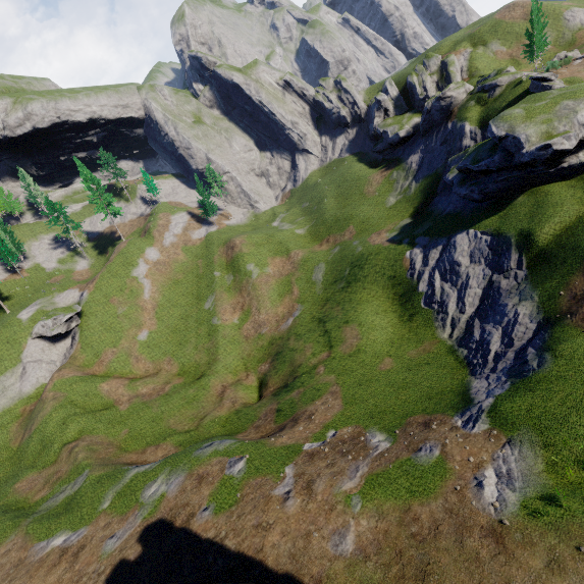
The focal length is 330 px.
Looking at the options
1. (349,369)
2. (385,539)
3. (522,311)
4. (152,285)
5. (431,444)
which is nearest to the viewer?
(385,539)

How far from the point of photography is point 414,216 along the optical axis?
1914 inches

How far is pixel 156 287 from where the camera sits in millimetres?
57831

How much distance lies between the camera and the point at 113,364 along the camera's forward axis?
48.0m

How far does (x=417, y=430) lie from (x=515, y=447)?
19.1ft

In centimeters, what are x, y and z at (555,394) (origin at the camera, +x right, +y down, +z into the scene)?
(1506, 588, 1874)

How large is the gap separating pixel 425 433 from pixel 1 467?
4530cm

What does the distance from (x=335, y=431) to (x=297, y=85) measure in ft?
246

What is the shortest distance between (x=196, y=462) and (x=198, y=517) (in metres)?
4.99

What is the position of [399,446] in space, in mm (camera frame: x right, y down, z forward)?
(6949, 10085, 21259)

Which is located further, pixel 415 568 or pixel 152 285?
pixel 152 285

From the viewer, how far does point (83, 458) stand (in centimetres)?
3172

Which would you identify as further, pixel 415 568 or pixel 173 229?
pixel 173 229

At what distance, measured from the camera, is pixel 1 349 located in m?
48.5

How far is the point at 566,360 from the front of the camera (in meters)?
20.0

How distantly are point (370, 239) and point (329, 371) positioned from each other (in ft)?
74.0

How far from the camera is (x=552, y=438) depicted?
56.5ft

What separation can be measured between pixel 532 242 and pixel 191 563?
3487 centimetres

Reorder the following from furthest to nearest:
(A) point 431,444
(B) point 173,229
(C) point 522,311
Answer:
(B) point 173,229 → (C) point 522,311 → (A) point 431,444

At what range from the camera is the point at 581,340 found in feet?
67.7

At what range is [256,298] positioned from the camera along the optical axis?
51.8 m

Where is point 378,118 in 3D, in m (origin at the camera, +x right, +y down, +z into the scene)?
(16.79, -33.63, 63.55)
